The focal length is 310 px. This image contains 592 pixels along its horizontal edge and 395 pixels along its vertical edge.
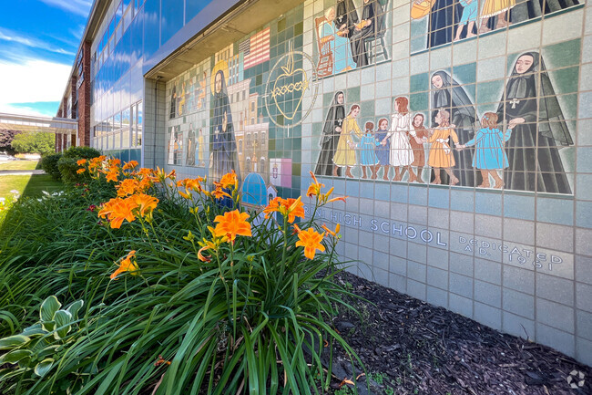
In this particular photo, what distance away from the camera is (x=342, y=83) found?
10.5ft

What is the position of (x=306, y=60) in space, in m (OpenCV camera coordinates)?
(0.12, -1.61, 3.66)

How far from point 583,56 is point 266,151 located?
336cm

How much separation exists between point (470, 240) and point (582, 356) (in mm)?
857

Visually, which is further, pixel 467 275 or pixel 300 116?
pixel 300 116

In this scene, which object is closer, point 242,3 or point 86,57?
point 242,3

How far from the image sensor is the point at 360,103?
3.03 m

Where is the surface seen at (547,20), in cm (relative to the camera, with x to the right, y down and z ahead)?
(153, -107, 188)

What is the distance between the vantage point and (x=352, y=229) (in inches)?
124

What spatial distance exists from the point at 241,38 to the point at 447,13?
350 cm

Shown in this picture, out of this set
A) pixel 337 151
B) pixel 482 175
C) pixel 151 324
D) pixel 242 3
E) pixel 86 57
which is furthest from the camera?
pixel 86 57

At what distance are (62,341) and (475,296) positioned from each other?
2.53 m

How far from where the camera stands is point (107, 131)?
12508 mm

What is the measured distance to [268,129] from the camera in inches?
171

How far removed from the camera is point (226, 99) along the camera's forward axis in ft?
17.7

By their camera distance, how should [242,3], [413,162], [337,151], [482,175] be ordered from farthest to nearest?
[242,3] > [337,151] > [413,162] > [482,175]

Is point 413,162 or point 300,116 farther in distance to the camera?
point 300,116

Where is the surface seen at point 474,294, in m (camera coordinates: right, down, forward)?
(1.30, 0.70, 2.25)

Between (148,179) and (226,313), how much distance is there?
6.28 ft

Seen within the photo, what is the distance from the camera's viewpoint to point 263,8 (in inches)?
157

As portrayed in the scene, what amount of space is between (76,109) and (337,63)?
86.4ft

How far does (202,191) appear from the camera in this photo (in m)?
2.21

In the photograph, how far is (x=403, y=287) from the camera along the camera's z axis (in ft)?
8.89
